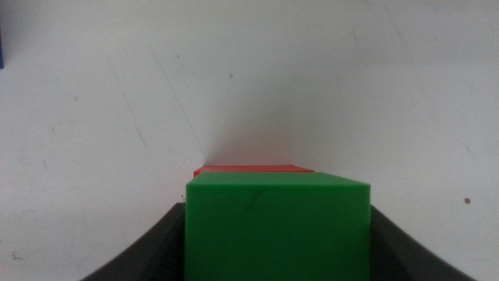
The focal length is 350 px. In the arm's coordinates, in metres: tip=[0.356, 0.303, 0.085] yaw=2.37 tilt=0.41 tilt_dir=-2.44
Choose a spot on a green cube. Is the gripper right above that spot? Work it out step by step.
Green cube: pixel (277, 226)
Spot straight below the gripper: (269, 233)
Offset right in the image: about 0.001 m
Offset up in the image: about 0.006 m
Image right, in the arm's axes = (cos(yaw), sin(yaw)) = (cos(2.37), sin(2.37)) = (-0.717, 0.697)
Image up, in the arm's axes = (-sin(yaw), cos(yaw)) = (-0.697, -0.717)
Move = offset right * image right + offset up * image up = 0.001 * (-0.717, 0.697) + 0.006 * (-0.697, -0.717) = (-0.005, -0.004) m
Target = tip + move = (0.356, 0.303) + (-0.005, -0.004) = (0.351, 0.299) m
Length of the move = sqrt((-0.005)^2 + (-0.004)^2) = 0.006 m
Lined up (within 0.02 m)? 0.006 < 0.02, so yes
